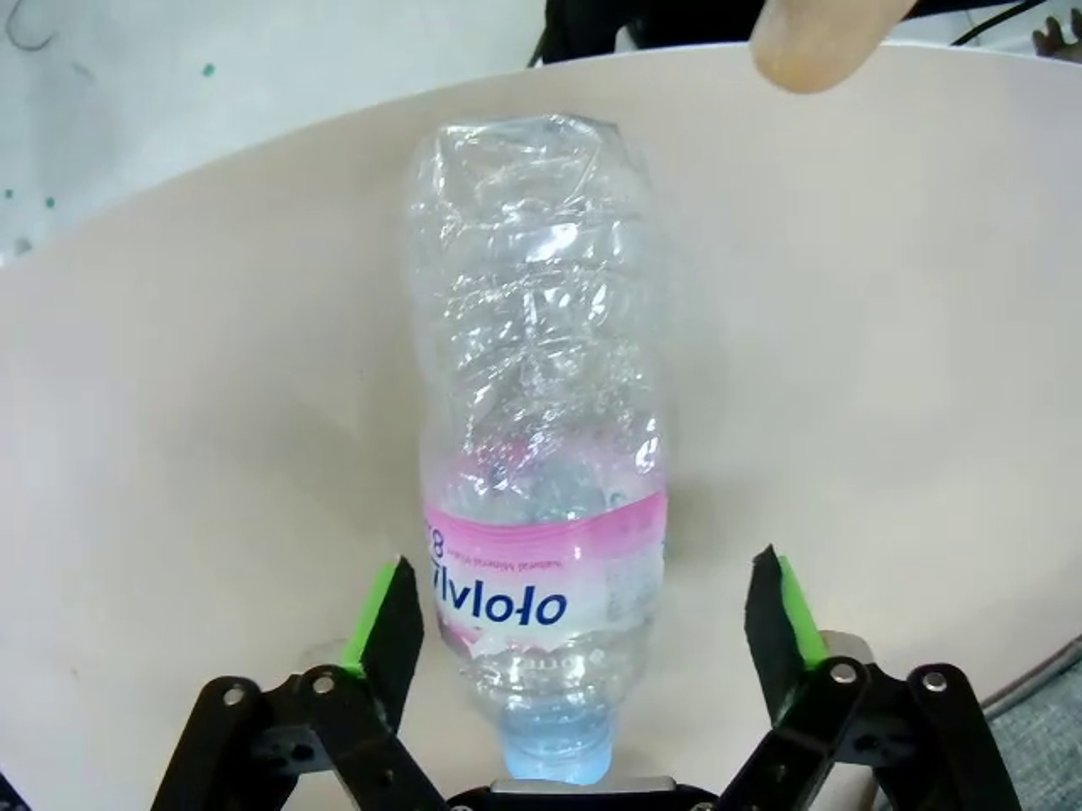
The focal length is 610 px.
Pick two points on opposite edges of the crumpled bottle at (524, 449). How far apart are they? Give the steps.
Physical size ~ 5.0 cm
Opposite edges: (419, 450), (664, 448)
Apparent size = sqrt((664 - 419)**2 + (450 - 448)**2) = 245 px
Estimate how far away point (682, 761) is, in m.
0.20
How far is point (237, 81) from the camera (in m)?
0.86
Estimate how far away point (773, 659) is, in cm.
11.4
